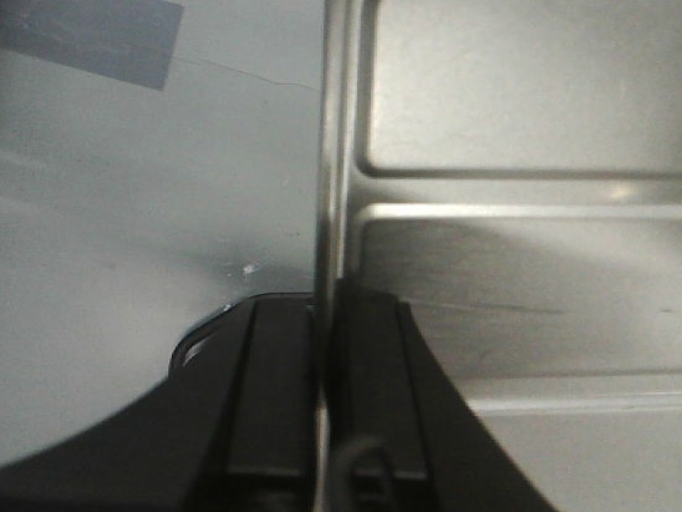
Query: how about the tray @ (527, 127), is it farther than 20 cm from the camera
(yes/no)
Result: No.
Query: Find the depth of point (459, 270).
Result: 13.9 cm.
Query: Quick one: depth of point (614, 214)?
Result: 13.8 cm.
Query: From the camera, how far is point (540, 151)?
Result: 13.3 cm.
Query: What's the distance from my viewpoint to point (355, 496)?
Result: 6.9 cm.
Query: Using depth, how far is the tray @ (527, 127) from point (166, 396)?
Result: 9.3 cm.
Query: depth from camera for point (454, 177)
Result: 13.2 cm.
